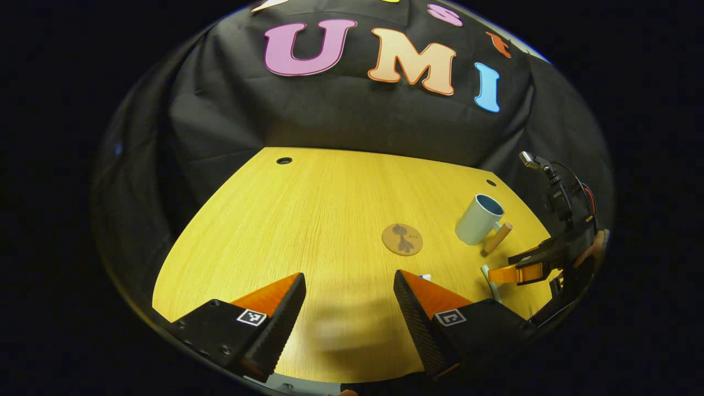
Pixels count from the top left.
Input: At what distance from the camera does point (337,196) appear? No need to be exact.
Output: 416 mm
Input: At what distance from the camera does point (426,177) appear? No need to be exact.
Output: 540 mm
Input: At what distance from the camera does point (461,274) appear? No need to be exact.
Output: 245 mm
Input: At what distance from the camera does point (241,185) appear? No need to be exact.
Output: 404 mm
